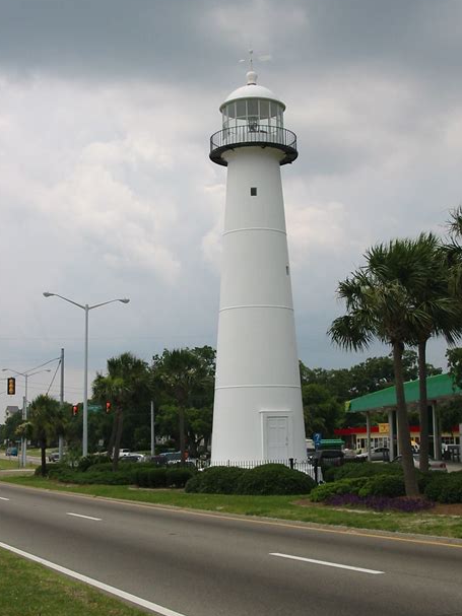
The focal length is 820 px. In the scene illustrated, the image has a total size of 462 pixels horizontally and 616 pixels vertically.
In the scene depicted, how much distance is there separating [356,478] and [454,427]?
177ft

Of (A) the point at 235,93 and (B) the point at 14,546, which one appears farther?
(A) the point at 235,93

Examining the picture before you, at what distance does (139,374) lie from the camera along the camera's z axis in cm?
4453

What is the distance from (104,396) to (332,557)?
3096 cm

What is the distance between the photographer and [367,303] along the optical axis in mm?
22691

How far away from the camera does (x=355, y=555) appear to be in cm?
1379

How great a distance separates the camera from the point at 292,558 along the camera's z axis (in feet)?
44.4

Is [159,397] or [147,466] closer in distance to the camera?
[147,466]

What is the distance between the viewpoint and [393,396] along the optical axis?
2080 inches

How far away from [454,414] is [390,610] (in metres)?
42.7

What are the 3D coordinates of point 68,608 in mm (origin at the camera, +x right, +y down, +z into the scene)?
(-1877, 3473, 9446)

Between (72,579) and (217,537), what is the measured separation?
5784mm

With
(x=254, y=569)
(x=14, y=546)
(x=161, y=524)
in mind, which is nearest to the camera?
(x=254, y=569)

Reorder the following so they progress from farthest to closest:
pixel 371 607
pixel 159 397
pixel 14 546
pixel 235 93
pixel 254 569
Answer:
pixel 159 397 > pixel 235 93 > pixel 14 546 > pixel 254 569 > pixel 371 607

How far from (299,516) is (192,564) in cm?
766

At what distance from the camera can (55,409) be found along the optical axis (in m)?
49.3

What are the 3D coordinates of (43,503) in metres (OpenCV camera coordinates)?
(-6.39, 6.67, 27.81)

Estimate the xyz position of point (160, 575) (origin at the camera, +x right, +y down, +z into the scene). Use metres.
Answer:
(-1.04, 3.97, 12.09)

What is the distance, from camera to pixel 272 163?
34851 millimetres

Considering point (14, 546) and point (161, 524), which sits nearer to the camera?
point (14, 546)

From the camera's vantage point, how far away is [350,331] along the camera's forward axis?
25.3 meters

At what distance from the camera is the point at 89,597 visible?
33.5 feet

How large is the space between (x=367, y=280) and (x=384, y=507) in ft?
21.5
